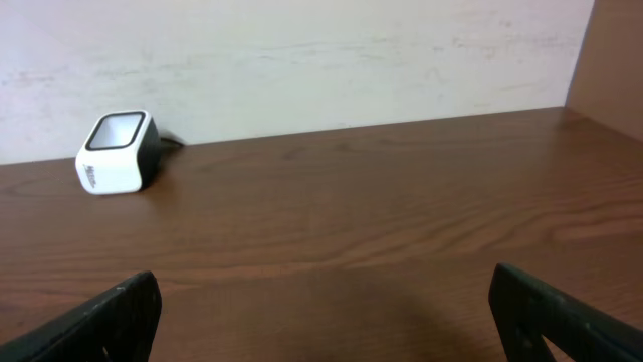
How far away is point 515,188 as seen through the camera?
1.351ft

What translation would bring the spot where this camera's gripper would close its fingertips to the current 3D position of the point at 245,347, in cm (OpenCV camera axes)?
(-5.7, 9.7, 16.0)

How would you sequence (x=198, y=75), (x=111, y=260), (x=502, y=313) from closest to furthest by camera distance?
1. (x=502, y=313)
2. (x=111, y=260)
3. (x=198, y=75)

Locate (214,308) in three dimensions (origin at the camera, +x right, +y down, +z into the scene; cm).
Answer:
(-9.3, 11.5, 28.9)

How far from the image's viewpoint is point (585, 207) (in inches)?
14.56

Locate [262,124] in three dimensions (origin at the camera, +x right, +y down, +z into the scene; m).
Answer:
(-0.103, -0.102, 0.602)

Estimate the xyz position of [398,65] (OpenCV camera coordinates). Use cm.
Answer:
(14.1, -20.0, 57.4)

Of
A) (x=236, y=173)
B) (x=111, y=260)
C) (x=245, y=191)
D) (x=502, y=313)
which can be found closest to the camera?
(x=502, y=313)

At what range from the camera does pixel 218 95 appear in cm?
56.8

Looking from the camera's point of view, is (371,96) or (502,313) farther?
(371,96)

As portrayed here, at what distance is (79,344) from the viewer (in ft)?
0.209

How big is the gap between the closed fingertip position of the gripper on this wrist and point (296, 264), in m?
0.238

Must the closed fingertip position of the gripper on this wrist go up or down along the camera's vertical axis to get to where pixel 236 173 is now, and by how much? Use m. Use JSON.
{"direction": "up", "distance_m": 0.044}

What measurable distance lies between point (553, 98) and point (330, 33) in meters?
0.457

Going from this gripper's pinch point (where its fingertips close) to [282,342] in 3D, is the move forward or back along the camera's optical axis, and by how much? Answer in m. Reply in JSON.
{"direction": "forward", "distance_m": 0.161}

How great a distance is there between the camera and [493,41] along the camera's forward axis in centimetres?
56.9

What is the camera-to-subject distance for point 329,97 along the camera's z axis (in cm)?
58.9

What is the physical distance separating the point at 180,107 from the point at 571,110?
72.9 centimetres

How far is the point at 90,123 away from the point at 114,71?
0.108 meters

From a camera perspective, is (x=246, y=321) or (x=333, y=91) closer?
(x=246, y=321)

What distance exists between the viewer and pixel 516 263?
1.007ft

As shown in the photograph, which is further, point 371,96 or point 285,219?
point 371,96

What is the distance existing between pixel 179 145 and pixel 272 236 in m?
0.339

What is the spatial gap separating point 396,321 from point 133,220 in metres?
0.338

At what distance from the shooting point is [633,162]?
44.4cm

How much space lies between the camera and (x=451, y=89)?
1.981ft

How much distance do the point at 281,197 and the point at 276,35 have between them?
278 millimetres
